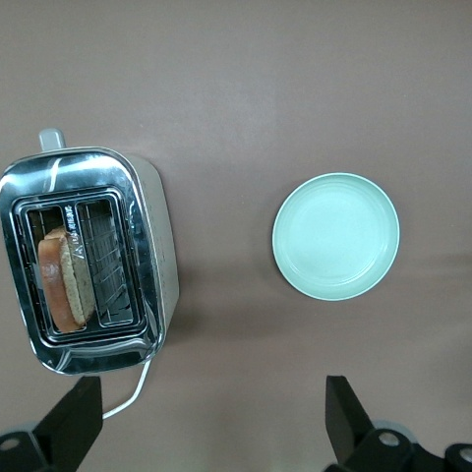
Judging by the camera image, is 'the gripper is not to the right of the toaster' true or false? false
Where, right or left, would the toaster be in a top-bottom flipped copy of the picture? left
